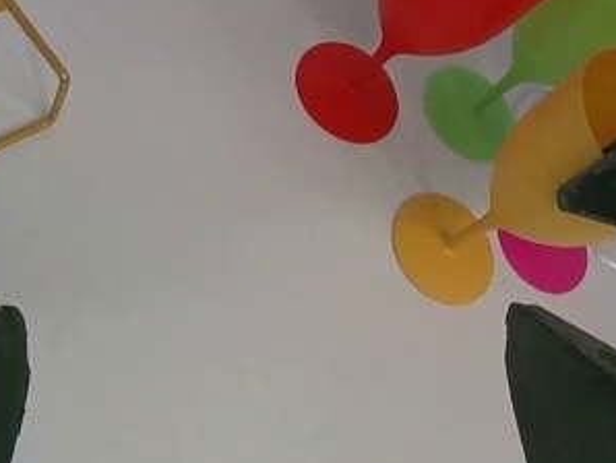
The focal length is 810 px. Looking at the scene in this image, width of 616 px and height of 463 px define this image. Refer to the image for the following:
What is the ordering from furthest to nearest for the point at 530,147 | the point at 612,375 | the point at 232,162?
the point at 232,162 > the point at 530,147 > the point at 612,375

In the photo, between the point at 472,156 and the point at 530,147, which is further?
the point at 472,156

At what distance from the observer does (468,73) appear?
22.89 inches

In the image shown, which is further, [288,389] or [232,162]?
[232,162]

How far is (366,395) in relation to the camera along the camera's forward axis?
450 millimetres

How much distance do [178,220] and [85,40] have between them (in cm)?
12.0

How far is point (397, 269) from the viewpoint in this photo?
49.2 cm

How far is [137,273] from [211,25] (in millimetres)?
174

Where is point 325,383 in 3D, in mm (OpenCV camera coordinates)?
(9, 83, 442)

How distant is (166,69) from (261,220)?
0.107 meters

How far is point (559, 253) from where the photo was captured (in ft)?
1.818

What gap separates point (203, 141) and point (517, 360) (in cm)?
34.5

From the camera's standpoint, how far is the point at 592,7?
425 mm

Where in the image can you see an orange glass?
(581, 143)

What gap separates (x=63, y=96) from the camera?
40.7cm

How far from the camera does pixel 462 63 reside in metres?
0.586

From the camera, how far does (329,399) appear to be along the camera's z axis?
0.439 m

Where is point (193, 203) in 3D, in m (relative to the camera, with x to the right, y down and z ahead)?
(-0.064, -0.016, 0.448)
